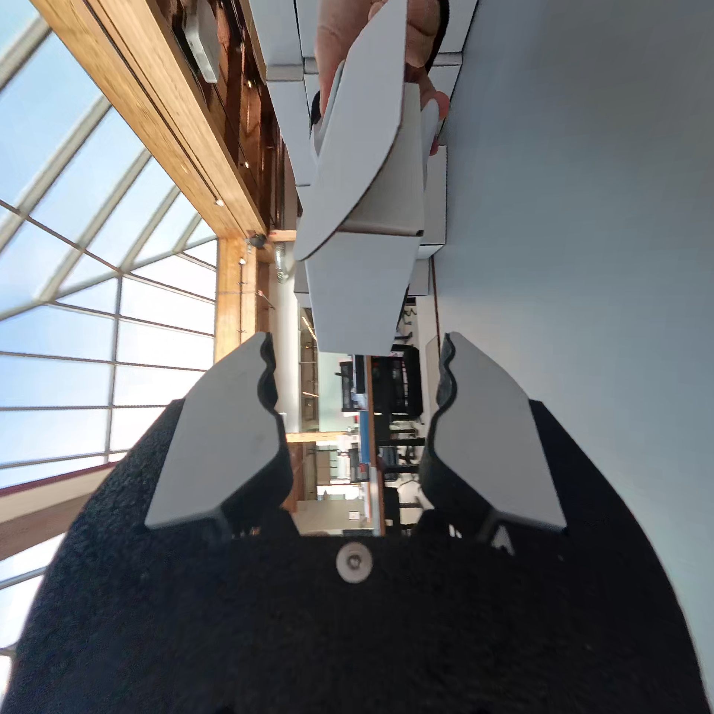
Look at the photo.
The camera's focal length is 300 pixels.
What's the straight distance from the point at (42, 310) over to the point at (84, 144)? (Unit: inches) approximately 95.5 in
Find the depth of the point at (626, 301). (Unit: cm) approximately 17.2 cm
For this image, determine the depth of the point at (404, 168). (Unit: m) approximately 0.131 m
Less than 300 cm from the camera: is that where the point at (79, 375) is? nope
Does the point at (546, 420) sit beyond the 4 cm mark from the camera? yep
